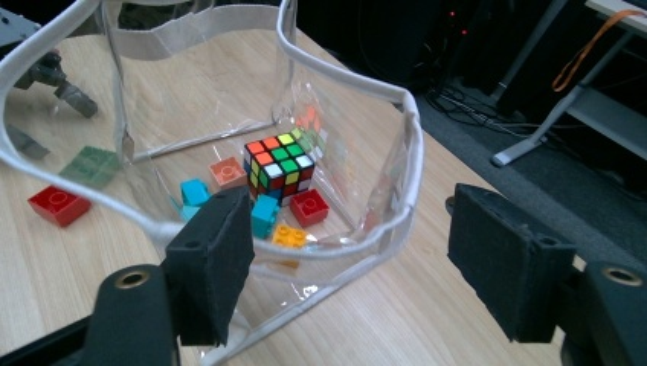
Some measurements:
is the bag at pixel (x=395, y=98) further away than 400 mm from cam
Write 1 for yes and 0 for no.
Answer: 0
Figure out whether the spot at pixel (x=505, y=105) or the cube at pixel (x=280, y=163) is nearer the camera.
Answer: cube at pixel (x=280, y=163)
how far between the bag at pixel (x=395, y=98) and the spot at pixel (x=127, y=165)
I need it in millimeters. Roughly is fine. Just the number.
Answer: 309
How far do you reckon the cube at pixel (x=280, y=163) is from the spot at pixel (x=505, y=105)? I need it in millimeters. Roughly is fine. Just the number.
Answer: 2039
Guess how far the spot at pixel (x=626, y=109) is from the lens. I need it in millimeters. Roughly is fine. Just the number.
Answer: 1496
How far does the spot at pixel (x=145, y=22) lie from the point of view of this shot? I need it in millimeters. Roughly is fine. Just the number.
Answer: 241
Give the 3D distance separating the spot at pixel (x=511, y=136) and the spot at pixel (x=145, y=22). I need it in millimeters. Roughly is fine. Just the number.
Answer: 2012
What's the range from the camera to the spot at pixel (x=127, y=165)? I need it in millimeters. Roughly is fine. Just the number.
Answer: 364
